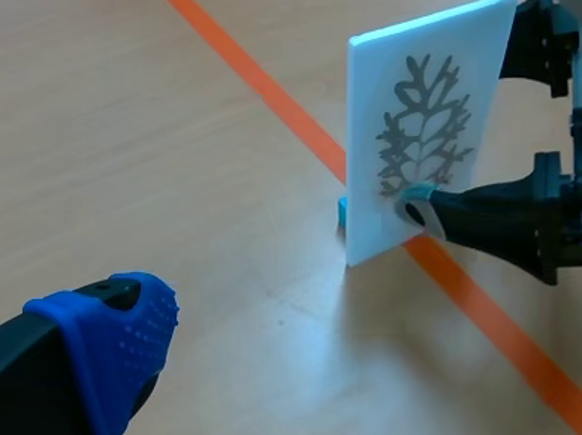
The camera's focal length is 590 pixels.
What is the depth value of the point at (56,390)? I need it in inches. ~3.4 inches
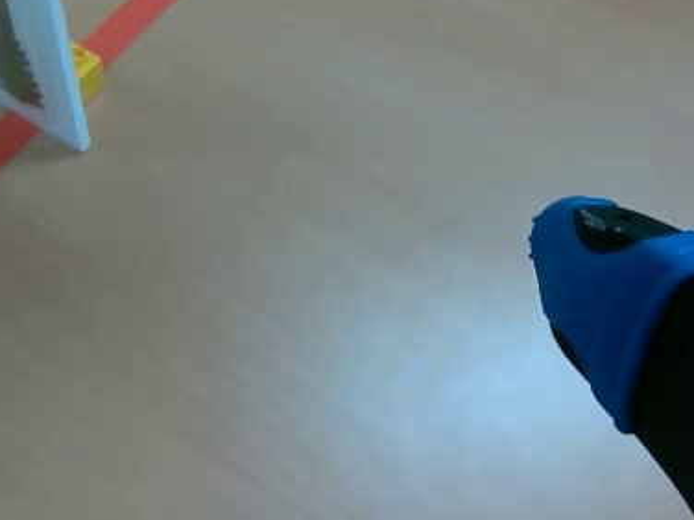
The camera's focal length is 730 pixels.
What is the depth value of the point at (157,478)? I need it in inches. ~11.1 inches
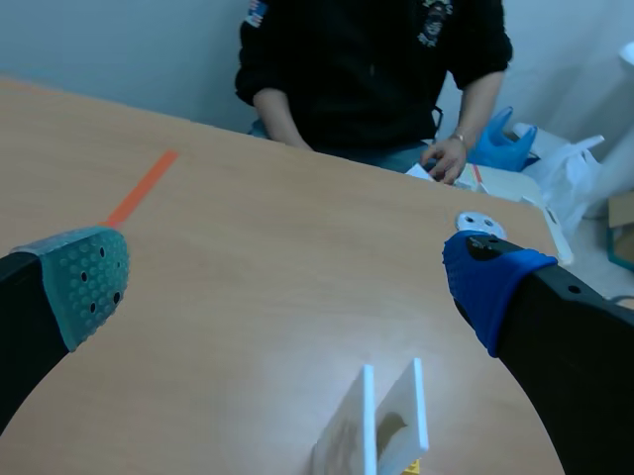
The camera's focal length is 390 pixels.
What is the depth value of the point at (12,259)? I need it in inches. ~3.0 inches
